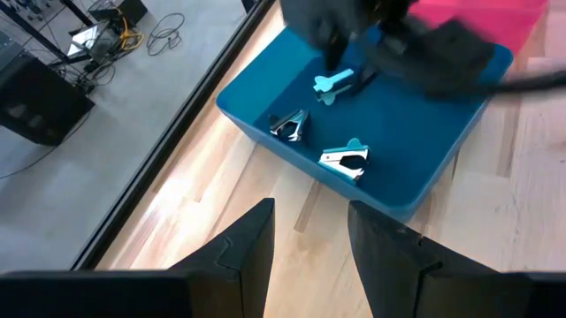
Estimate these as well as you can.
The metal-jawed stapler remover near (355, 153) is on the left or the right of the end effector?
right
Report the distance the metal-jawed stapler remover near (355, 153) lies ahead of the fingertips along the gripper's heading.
around 18.9 centimeters
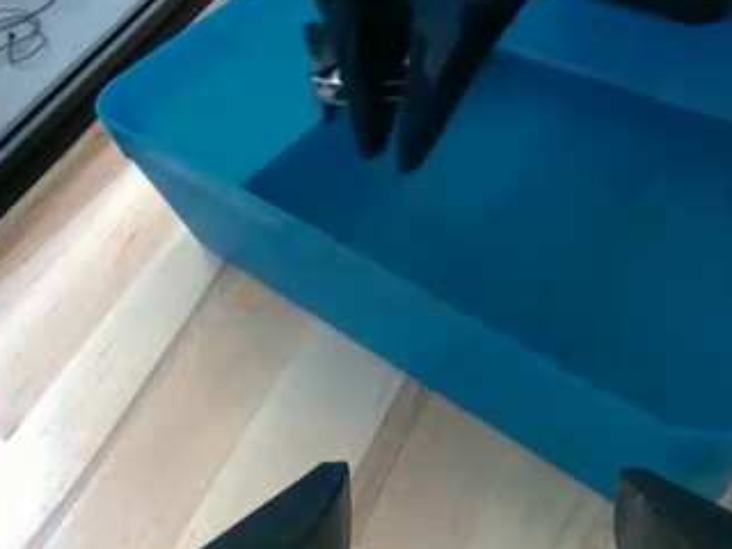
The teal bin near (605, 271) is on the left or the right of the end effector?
right
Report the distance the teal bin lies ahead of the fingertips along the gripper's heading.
around 16.6 centimeters
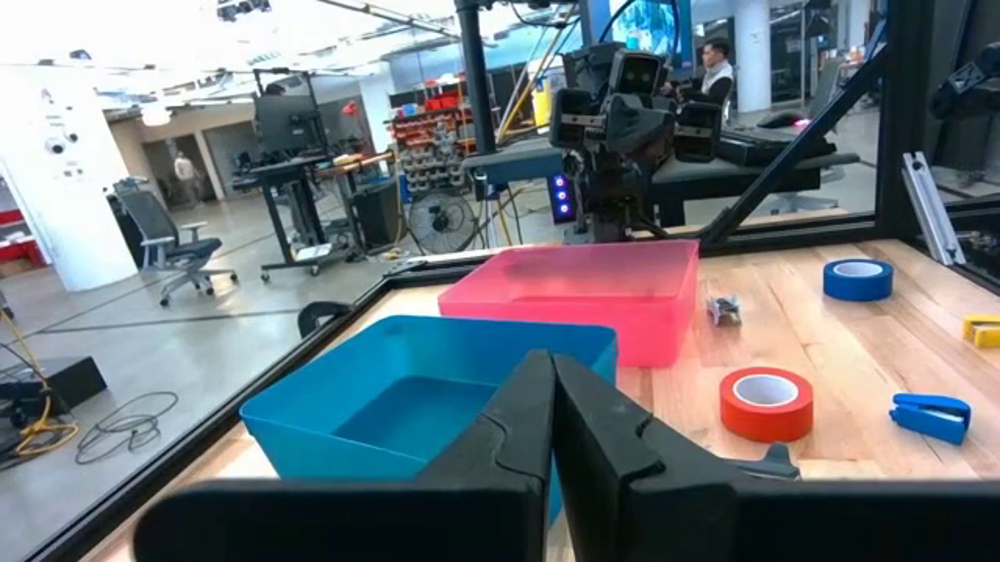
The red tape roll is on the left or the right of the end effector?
right
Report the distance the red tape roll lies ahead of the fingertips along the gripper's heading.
around 22.7 centimeters
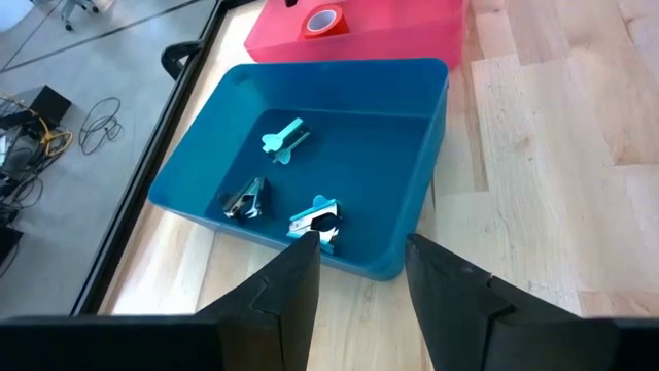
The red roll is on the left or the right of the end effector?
left
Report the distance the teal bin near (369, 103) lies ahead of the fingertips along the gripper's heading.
around 25.9 centimeters
